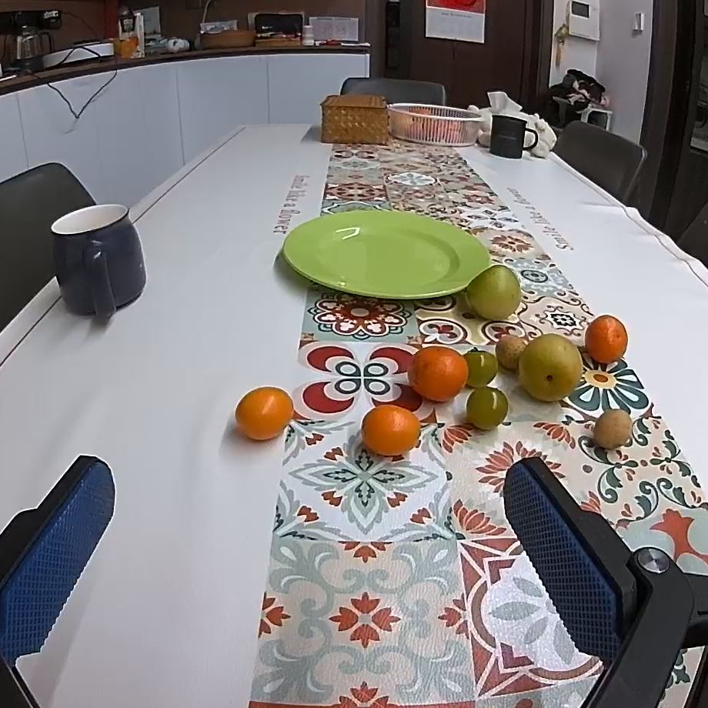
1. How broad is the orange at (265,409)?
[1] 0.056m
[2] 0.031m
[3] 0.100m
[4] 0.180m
2
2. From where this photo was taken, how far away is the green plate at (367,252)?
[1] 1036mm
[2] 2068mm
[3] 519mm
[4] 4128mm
3
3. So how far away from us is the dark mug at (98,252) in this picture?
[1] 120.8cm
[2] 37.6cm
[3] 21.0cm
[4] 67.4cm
2
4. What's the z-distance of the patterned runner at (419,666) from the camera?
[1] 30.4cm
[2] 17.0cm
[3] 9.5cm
2
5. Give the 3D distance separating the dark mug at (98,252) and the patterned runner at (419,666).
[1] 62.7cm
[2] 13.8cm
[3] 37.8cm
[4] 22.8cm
3
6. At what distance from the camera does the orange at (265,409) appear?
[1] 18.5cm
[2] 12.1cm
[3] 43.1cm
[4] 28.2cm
4
